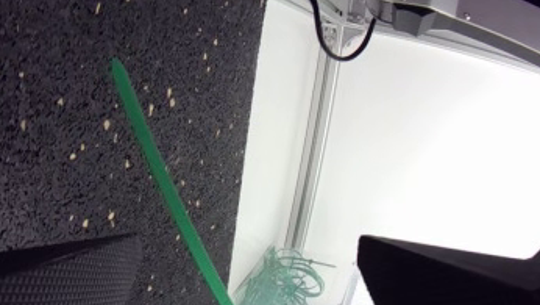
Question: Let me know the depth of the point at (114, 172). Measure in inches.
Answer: 7.5 in, roughly.

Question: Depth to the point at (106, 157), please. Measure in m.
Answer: The depth is 0.182 m.

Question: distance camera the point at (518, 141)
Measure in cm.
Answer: Looks like 61.0 cm.

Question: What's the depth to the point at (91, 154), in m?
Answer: 0.171 m from the camera.

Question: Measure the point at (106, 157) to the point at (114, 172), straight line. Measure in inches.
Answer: Around 0.5 in.

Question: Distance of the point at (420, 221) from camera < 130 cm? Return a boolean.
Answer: True

